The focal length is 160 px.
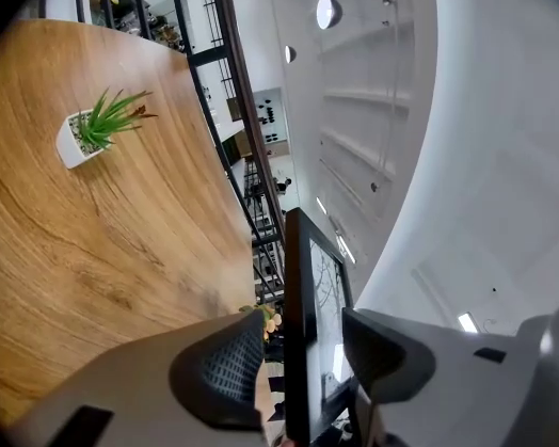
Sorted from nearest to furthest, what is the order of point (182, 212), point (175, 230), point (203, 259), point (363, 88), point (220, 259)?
point (175, 230), point (182, 212), point (203, 259), point (220, 259), point (363, 88)

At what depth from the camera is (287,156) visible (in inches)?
245.26

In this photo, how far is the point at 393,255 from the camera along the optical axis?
1.995 m

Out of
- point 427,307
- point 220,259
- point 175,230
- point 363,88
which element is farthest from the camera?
point 363,88

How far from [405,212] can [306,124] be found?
199.30 inches

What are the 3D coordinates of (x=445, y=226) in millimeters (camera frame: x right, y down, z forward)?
(2611, 12, 1776)

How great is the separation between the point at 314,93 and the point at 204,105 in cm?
534.4

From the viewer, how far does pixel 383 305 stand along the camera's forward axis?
4.101 metres

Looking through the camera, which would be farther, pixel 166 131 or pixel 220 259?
pixel 220 259

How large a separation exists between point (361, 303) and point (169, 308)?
163.77 inches

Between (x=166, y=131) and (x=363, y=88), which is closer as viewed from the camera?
(x=166, y=131)

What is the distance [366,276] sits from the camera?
2.471m

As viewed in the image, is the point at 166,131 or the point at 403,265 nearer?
the point at 166,131

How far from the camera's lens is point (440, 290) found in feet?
6.849

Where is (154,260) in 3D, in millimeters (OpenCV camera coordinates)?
(-212, 59, 237)

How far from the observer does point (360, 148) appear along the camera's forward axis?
11.789 ft

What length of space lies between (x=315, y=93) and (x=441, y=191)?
4935mm

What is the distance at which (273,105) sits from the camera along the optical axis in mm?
5151

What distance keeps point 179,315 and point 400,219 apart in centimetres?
191.5

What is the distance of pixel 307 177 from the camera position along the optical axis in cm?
658.1

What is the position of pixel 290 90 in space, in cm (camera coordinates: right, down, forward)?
(22.4, -422.9, 432.7)

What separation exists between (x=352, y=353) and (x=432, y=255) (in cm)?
365.4

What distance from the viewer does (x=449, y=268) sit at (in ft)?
6.109
